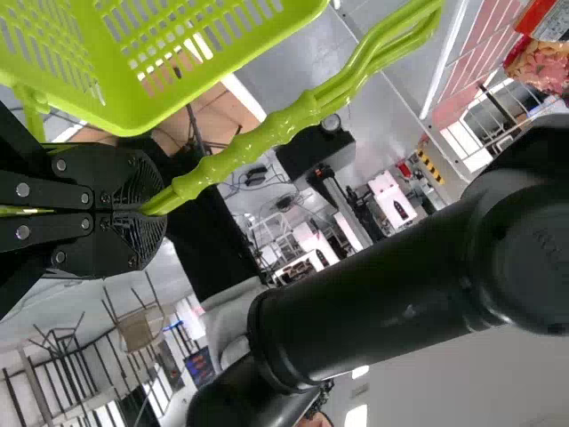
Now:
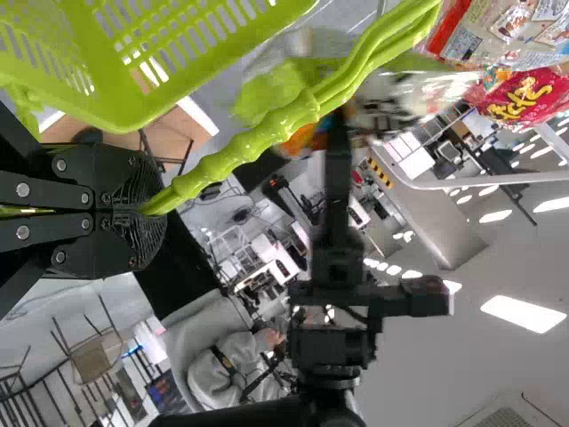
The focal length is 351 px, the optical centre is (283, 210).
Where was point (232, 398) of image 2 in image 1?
hidden
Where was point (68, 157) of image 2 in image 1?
on the gripper
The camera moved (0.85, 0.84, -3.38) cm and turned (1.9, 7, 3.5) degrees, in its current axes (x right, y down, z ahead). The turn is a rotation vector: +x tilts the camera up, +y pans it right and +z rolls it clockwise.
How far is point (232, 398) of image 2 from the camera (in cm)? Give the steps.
Match in image 1: hidden, so can't triangulate
Depth by eye ≈ 133.0 cm
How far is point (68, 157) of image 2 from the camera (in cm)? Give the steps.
Match in image 1: it moves with the camera, so can't triangulate
Depth by eye ≈ 15.0 cm
